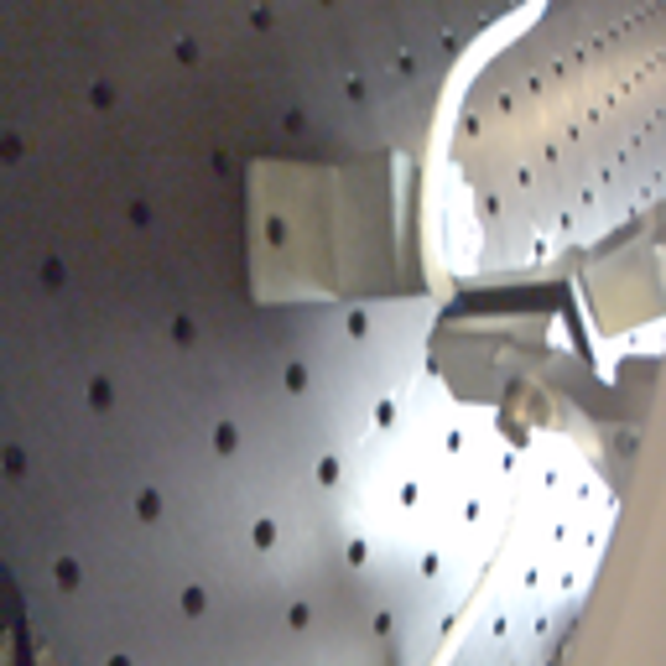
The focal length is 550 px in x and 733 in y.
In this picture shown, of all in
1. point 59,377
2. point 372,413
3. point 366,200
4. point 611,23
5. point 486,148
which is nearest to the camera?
point 59,377

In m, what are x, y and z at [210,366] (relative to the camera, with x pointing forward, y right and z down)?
(0.138, -0.033, 0.006)

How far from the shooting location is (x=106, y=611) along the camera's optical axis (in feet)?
0.401

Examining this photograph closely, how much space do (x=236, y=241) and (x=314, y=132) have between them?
3.5 centimetres

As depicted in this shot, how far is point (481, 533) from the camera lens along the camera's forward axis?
0.203 m

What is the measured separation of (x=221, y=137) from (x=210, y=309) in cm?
3.4

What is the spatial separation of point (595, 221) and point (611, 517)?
12.3 centimetres

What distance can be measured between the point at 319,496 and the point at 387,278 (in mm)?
54

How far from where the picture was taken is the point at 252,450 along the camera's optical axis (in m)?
0.146

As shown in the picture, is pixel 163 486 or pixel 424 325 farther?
pixel 424 325

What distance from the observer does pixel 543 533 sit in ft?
0.758

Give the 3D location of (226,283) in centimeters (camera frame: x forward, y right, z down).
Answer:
(14.0, -2.9, -1.0)

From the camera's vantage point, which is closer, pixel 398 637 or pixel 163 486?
pixel 163 486

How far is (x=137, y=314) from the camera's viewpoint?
127 mm

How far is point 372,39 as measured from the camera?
0.166 metres

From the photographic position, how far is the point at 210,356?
138 millimetres

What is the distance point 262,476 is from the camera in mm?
148

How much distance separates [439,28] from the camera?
18.3 centimetres

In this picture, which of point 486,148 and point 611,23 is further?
point 611,23

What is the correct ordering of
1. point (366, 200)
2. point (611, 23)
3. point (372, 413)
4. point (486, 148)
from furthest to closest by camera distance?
point (611, 23) → point (486, 148) → point (372, 413) → point (366, 200)

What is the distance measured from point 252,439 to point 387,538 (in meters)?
0.057

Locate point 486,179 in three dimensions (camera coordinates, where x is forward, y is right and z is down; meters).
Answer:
(0.199, 0.056, -0.045)

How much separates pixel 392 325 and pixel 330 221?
1.38 inches
